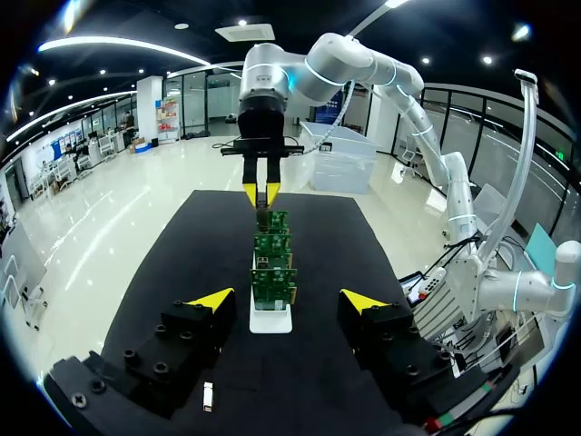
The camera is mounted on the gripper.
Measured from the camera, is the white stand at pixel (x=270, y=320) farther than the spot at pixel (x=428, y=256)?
No
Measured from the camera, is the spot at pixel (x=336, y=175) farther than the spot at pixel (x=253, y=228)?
Yes
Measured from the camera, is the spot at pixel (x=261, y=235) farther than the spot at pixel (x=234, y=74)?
No
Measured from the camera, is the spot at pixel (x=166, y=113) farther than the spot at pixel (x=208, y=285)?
Yes
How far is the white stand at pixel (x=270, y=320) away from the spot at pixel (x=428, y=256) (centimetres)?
Best guess: 191cm.
